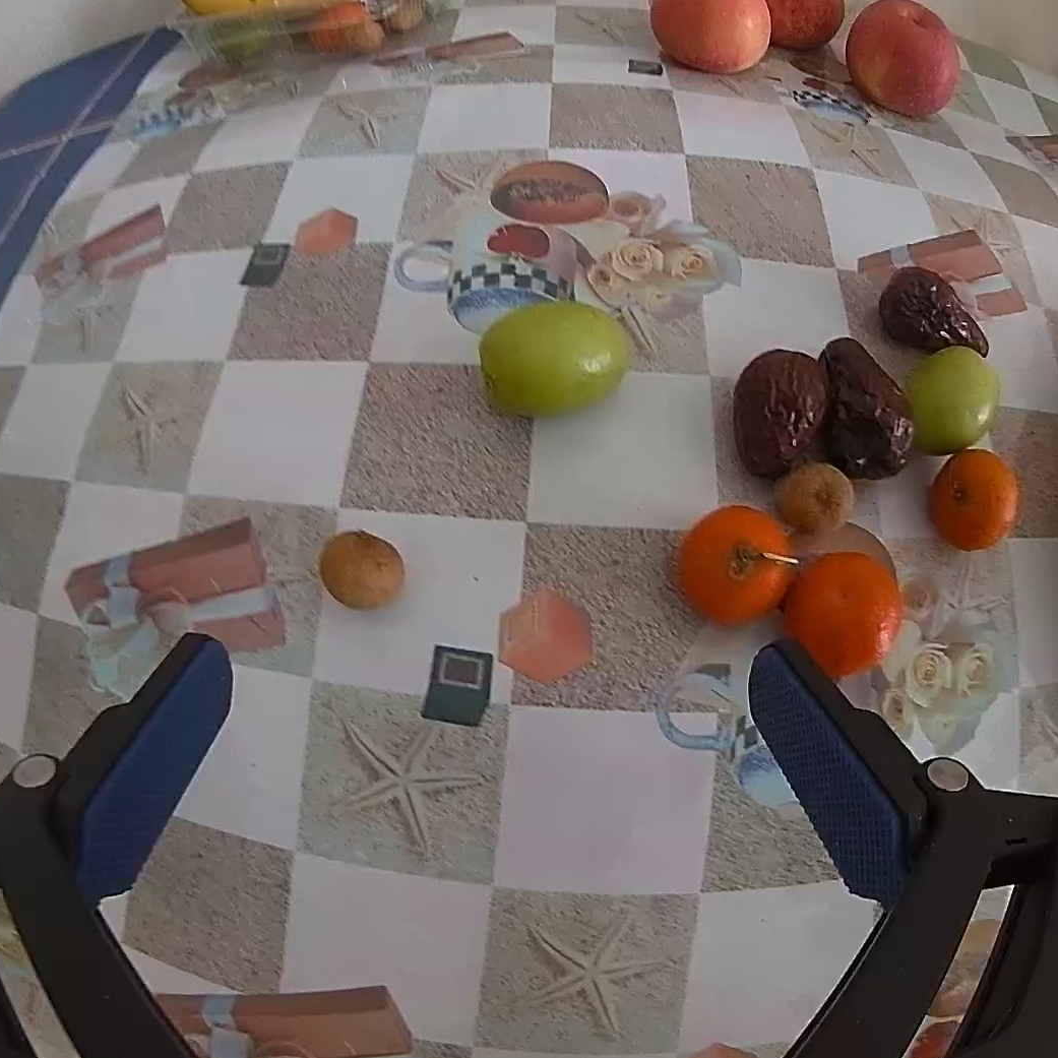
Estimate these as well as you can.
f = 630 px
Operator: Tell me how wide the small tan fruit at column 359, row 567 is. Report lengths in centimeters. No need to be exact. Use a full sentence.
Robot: The small tan fruit at column 359, row 567 is roughly 3 cm across.
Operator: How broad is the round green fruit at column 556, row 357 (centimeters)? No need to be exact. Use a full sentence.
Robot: The estimated width of the round green fruit at column 556, row 357 is 5 cm.
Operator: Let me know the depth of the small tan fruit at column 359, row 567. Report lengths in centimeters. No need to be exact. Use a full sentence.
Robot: Along the camera's viewing axis, the small tan fruit at column 359, row 567 is 19 cm out.
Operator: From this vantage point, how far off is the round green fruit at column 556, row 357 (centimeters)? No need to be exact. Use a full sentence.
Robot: In camera coordinates, the round green fruit at column 556, row 357 has a depth of 20 cm.
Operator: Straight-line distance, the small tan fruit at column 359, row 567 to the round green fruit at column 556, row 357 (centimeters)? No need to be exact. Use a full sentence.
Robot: Measured in 3D, the distance from the small tan fruit at column 359, row 567 to the round green fruit at column 556, row 357 is 9 cm.
